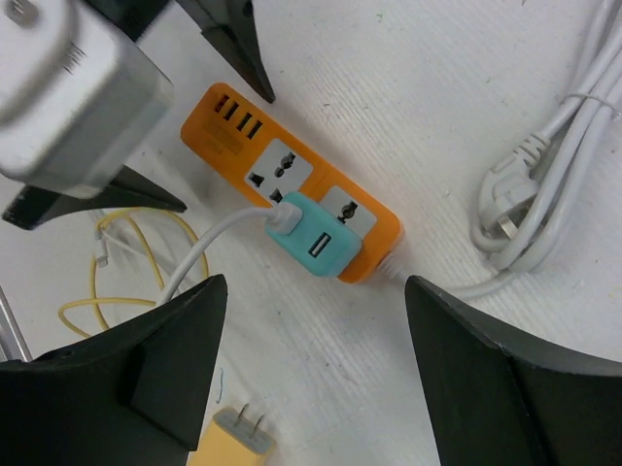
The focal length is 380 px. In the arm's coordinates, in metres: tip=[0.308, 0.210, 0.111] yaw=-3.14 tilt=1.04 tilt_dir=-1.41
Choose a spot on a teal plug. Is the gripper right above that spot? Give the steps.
Teal plug: at (321, 242)
Where the gripper would land: (356, 288)
Offset right in the picture ≈ -0.008 m
Offset up in the picture ≈ 0.023 m
Picture right, in the arm's axes = (cos(yaw), sin(yaw)) = (cos(-3.14), sin(-3.14)) = (-1.000, -0.002)
Picture up, in the arm's axes = (-sin(yaw), cos(yaw)) = (0.002, -1.000)
Move = offset right × picture right + offset up × picture up = -0.008 × (-1.000, -0.002) + 0.023 × (0.002, -1.000) = (0.008, -0.023) m
New position = tip + move = (0.308, 0.210) + (0.008, -0.023) = (0.316, 0.187) m
Distance to move = √(0.008² + (-0.023)²) = 0.024 m
Lined up (within 0.02 m)? 0.024 ≥ 0.02, so no
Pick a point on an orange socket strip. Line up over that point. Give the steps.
Orange socket strip: at (231, 135)
Where the gripper would land: (356, 288)
Offset right in the picture ≈ -0.073 m
Offset up in the picture ≈ 0.097 m
Picture right, in the arm's axes = (cos(yaw), sin(yaw)) = (cos(-3.14), sin(-3.14)) = (-1.000, -0.002)
Picture up, in the arm's axes = (-sin(yaw), cos(yaw)) = (0.002, -1.000)
Move = offset right × picture right + offset up × picture up = -0.073 × (-1.000, -0.002) + 0.097 × (0.002, -1.000) = (0.073, -0.097) m
New position = tip + move = (0.308, 0.210) + (0.073, -0.097) = (0.381, 0.113) m
Distance to move = √(0.073² + (-0.097)²) = 0.121 m
Lined up before the move (within 0.02 m)? 0.121 ≥ 0.02, so no
